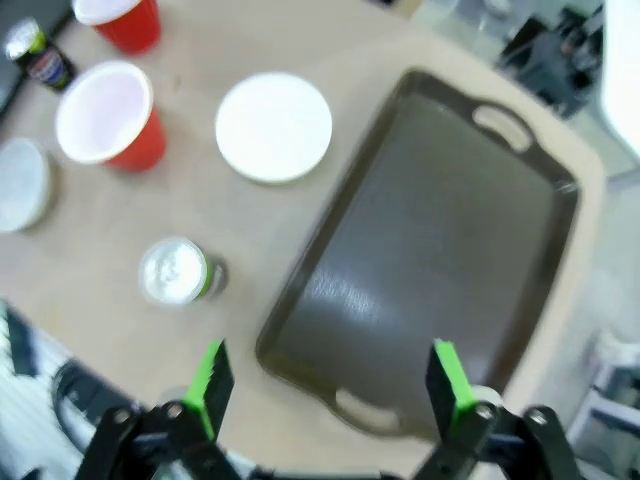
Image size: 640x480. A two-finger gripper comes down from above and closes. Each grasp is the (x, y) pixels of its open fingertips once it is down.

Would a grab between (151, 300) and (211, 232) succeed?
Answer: Yes

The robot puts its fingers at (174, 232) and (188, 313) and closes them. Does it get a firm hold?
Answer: Yes

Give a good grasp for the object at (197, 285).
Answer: [[183, 231], [186, 313]]

